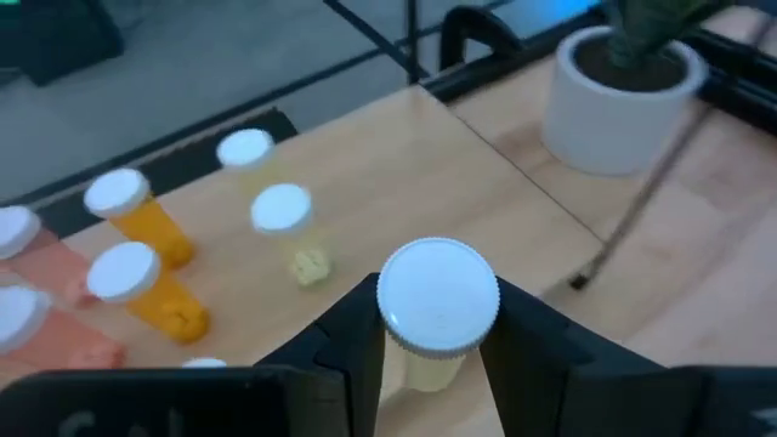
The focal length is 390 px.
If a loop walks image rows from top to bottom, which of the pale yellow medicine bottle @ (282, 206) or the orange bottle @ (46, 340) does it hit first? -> the pale yellow medicine bottle
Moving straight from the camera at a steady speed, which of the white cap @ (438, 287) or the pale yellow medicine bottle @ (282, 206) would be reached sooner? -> the white cap
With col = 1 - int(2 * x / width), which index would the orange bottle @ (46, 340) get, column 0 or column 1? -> column 1
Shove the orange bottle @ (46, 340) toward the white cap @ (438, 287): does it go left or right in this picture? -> right
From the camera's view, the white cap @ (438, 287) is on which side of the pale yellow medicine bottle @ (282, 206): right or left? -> right
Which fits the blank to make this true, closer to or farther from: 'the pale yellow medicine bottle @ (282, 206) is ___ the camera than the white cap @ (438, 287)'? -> farther from
